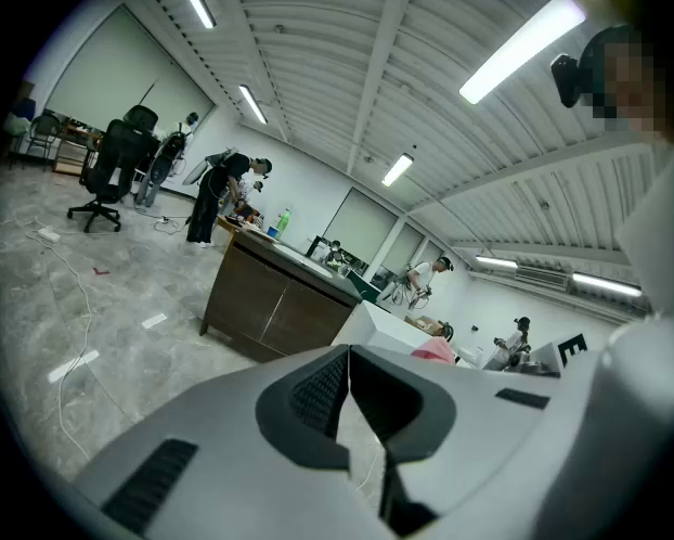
(1) closer one? the surface at (457, 135) / the cabinet seen at (279, 306)
(a) the surface at (457, 135)
(b) the cabinet seen at (279, 306)
Solution: b
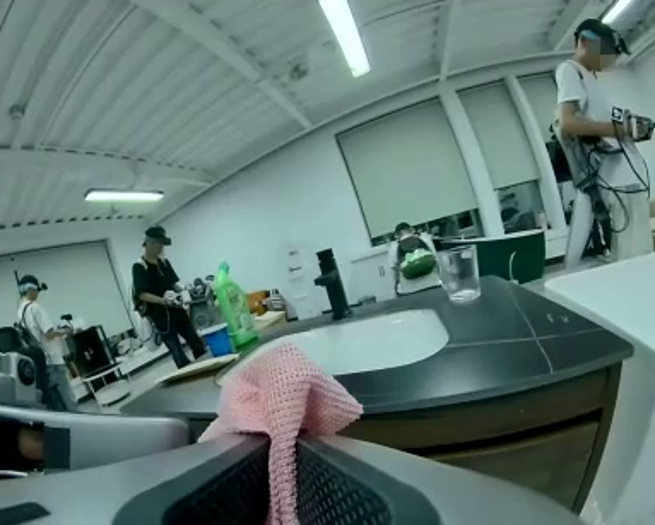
(2) closer one? the pink cloth seen at (277, 450) / the surface at (117, 123)
(a) the pink cloth seen at (277, 450)
(b) the surface at (117, 123)
Solution: a
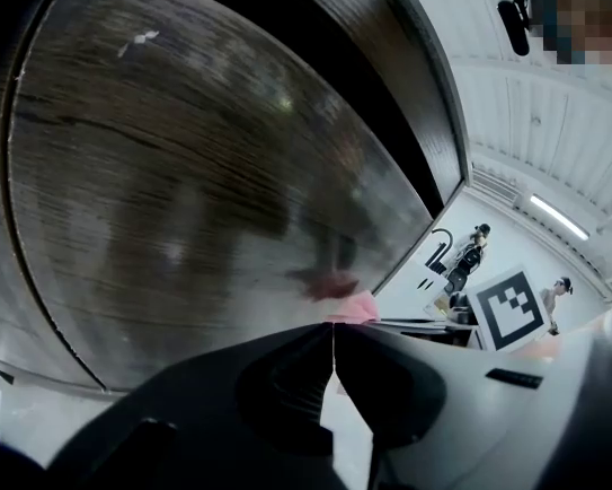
(3) closer one? the pink cloth seen at (348, 308) / the surface at (347, 183)
(a) the pink cloth seen at (348, 308)
(b) the surface at (347, 183)
Solution: b
